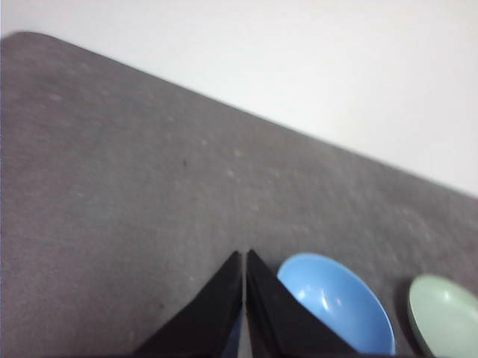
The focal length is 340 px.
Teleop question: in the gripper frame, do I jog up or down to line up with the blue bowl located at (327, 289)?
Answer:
down
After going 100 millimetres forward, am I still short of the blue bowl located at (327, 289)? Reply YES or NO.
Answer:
YES
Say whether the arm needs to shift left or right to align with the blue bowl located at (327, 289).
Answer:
right
